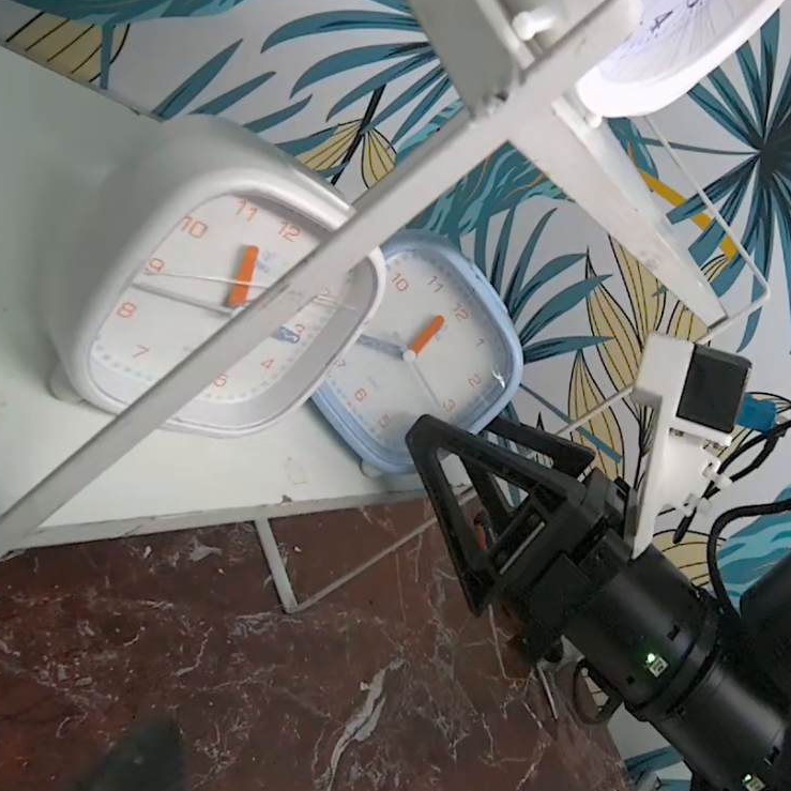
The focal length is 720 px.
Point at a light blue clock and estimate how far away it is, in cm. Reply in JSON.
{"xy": [436, 360], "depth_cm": 34.5}
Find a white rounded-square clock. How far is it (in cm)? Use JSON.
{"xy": [208, 213], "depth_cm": 21.1}
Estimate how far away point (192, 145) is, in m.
0.207
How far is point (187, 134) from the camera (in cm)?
21.0
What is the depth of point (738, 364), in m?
0.303
